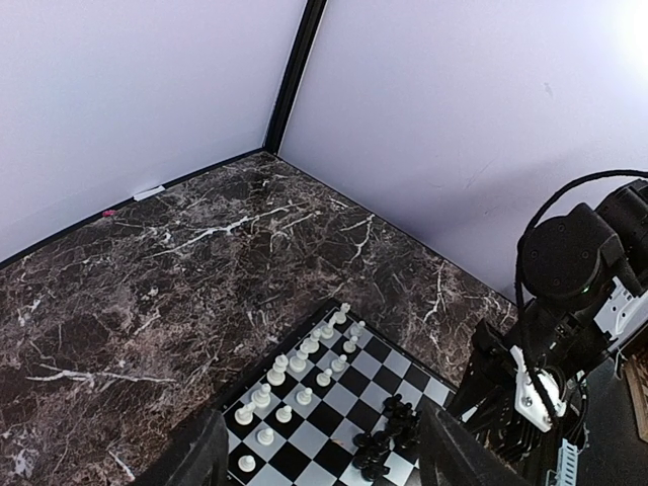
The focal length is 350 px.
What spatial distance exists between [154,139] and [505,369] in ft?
1.909

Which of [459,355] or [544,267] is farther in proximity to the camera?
[459,355]

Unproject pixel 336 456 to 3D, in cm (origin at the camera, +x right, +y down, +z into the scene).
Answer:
(2.1, 21.1, 30.3)

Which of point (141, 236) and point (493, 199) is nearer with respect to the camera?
point (141, 236)

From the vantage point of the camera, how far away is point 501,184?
0.620 meters

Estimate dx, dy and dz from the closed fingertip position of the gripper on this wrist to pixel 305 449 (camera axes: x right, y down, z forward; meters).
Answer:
(-0.012, 0.146, 0.209)

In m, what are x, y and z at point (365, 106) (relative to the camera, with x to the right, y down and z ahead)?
(0.107, -0.296, 0.705)

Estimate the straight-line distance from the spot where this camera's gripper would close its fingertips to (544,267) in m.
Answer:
0.191

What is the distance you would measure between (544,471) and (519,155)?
549 millimetres

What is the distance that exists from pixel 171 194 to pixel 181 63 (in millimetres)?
223

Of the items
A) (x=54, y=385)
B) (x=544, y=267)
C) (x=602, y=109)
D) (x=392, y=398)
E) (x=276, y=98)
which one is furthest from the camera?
(x=276, y=98)

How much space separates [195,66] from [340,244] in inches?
15.61

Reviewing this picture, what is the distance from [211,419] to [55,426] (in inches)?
11.97

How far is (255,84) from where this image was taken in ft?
2.214

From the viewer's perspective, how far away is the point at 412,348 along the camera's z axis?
0.466m

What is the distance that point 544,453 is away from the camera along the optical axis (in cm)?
36.8

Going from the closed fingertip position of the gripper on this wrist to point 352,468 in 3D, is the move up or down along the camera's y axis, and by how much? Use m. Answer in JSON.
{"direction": "down", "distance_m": 0.169}

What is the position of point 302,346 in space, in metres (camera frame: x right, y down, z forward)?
(-0.015, 0.116, 0.385)

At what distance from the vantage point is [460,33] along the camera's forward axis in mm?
536

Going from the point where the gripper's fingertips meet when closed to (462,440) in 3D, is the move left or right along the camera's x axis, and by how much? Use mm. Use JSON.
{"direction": "right", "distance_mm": 33}

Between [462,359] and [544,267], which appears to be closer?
[544,267]

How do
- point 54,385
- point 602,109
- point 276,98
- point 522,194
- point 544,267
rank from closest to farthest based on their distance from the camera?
point 544,267 < point 54,385 < point 602,109 < point 522,194 < point 276,98

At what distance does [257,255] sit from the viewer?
20.30 inches

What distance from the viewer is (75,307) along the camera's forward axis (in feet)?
1.130

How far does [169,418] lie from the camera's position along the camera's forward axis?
11.65 inches

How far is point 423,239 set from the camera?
762 millimetres

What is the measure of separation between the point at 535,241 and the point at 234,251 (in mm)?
404
